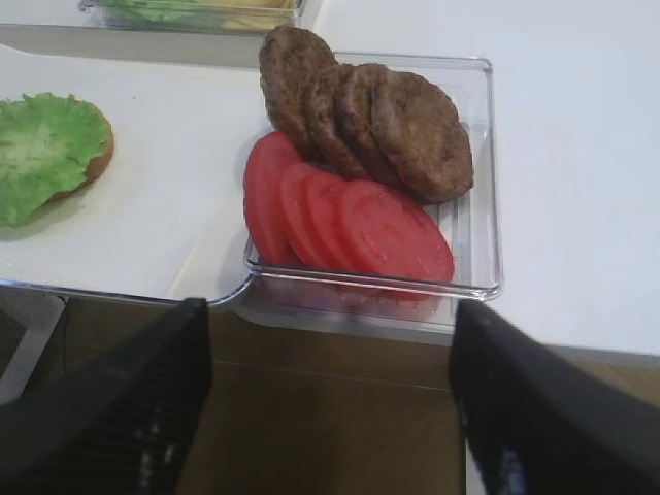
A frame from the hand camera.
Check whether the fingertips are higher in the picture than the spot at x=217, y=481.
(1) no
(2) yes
(2) yes
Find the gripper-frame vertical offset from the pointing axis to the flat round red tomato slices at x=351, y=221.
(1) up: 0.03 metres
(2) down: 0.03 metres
(2) down: 0.03 metres
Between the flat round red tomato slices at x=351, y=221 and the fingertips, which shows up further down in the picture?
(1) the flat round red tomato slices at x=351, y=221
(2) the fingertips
(2) the fingertips
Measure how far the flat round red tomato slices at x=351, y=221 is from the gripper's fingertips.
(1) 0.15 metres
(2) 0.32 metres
(1) 0.15 metres
